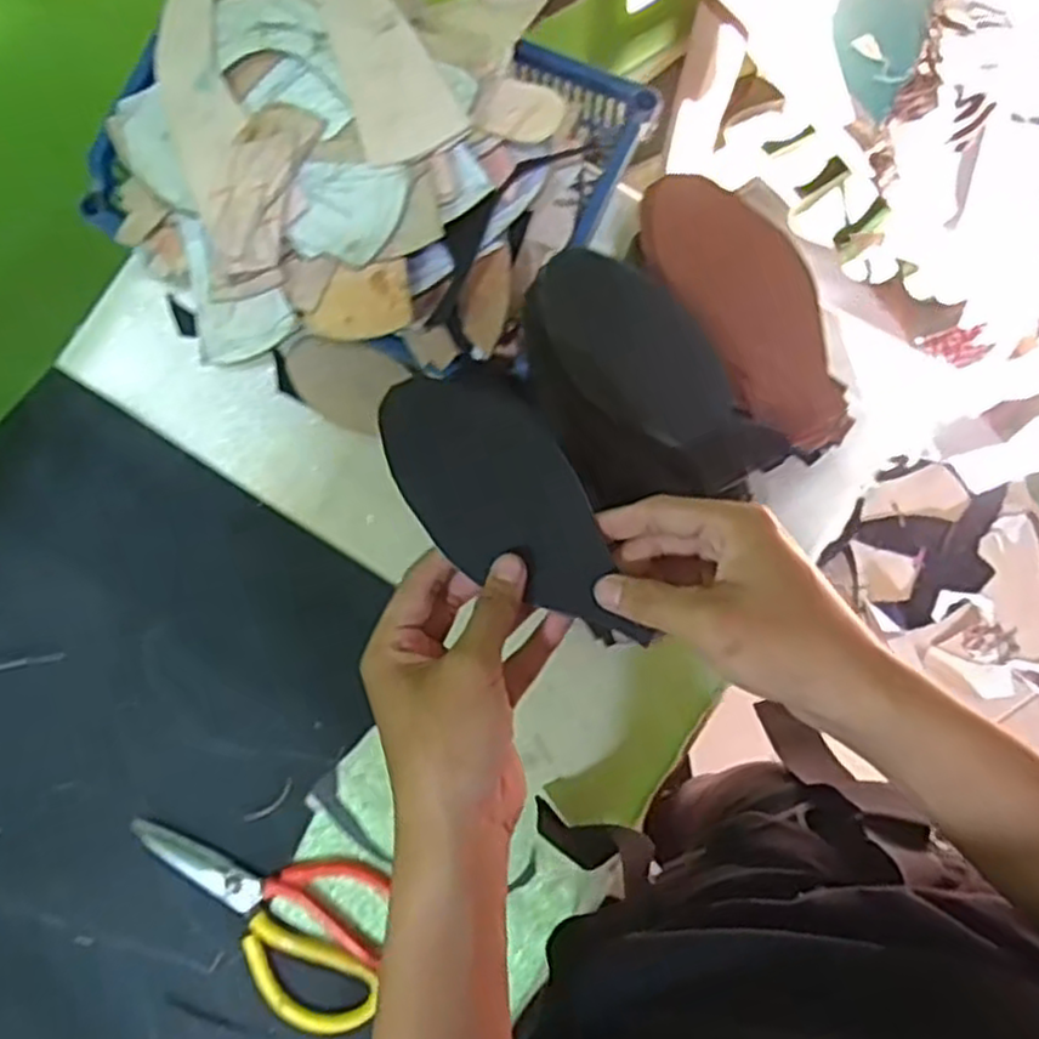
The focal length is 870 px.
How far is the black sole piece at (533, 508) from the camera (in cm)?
41.8
